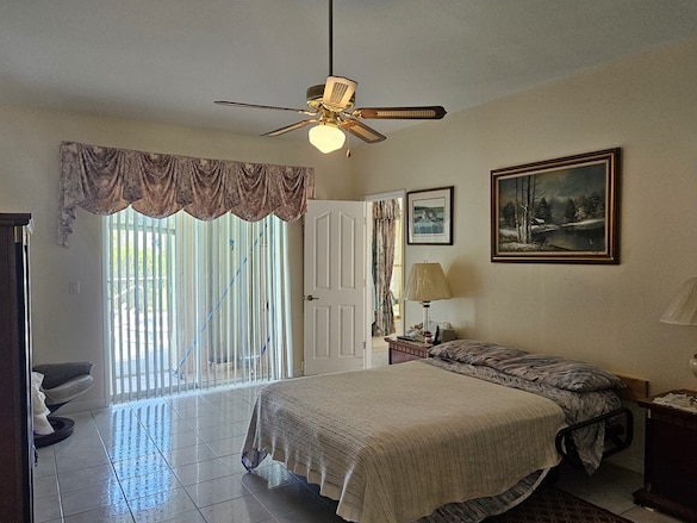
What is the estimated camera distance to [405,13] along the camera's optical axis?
8.27 feet

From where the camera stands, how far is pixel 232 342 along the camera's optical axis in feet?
17.3

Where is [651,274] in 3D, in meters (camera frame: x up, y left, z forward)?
(-0.08, -1.91, 3.06)

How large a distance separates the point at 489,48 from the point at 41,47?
272cm

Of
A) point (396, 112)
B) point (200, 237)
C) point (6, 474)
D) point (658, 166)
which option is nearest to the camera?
point (6, 474)

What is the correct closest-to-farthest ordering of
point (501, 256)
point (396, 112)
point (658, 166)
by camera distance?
point (396, 112)
point (658, 166)
point (501, 256)

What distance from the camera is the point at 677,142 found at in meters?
2.95

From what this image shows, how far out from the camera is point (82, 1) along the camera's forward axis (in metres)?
2.38

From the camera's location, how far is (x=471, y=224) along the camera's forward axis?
14.2ft

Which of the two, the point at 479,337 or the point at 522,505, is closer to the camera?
the point at 522,505

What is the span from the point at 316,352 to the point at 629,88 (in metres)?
3.80

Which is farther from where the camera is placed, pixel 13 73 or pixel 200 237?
pixel 200 237

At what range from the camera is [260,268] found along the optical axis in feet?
17.7

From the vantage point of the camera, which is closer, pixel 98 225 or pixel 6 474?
pixel 6 474

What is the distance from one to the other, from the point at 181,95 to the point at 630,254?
350 cm

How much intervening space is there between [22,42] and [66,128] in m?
1.58

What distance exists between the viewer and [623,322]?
10.5 ft

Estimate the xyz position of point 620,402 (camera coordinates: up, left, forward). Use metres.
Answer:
(-0.91, -1.76, 3.13)

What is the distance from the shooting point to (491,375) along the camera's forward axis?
10.8 ft

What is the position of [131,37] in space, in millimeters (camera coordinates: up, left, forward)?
(1294, 1253, 2786)

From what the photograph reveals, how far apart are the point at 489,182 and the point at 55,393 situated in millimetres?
3931

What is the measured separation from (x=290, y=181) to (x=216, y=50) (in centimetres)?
241

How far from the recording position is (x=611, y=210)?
3257mm
